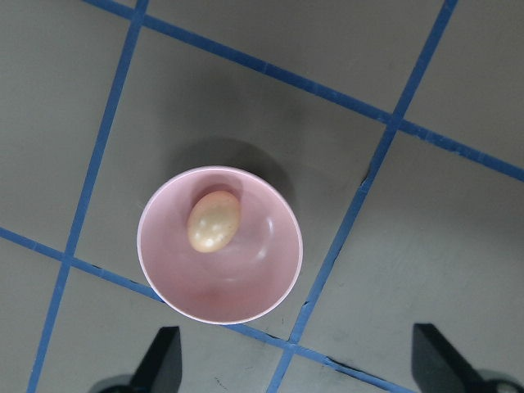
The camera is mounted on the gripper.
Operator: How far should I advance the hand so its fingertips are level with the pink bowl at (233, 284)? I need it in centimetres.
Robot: That'd be 18.5 cm.
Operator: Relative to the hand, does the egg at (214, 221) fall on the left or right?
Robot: Left.
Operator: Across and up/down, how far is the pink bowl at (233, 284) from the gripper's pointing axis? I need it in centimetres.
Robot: Go 4.1 cm to the left and 4.2 cm down.
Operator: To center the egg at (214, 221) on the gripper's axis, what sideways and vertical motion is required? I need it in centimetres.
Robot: To line the gripper up with the egg at (214, 221) in its own frame, it should move 5.5 cm to the left and 2.0 cm up.
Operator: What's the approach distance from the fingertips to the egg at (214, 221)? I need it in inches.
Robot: Around 6.5 in to go.
